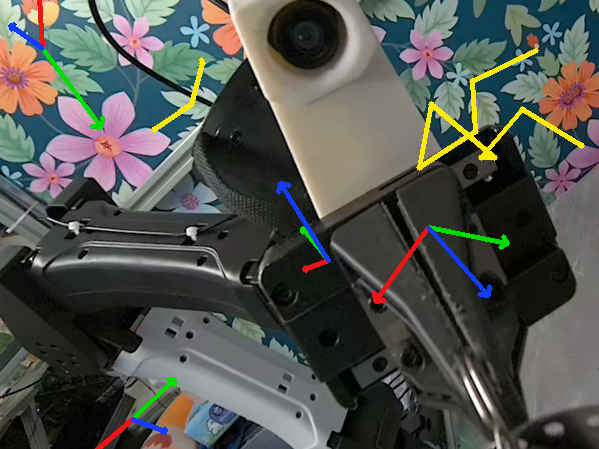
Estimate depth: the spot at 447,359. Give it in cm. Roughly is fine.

12

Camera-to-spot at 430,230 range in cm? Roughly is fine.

15

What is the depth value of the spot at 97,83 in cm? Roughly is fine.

75

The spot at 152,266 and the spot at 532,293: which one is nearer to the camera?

spot at 532,293

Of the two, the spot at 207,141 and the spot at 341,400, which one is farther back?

spot at 207,141

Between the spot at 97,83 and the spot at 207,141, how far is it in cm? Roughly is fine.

55

